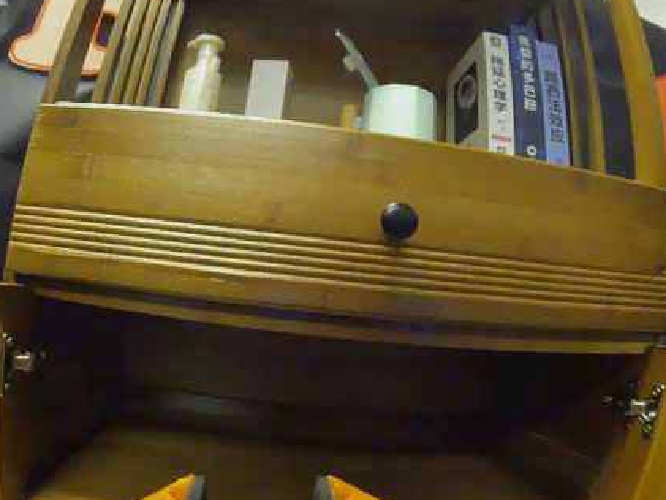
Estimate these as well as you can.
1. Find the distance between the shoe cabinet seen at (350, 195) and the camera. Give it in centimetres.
34.3 centimetres
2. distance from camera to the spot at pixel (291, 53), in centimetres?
72.8 centimetres
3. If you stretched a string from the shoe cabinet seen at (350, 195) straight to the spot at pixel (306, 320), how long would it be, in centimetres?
10.0 centimetres
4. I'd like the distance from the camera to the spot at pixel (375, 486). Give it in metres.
0.489 metres
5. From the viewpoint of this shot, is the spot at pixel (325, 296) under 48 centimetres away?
yep
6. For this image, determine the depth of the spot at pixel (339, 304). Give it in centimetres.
33.3 centimetres
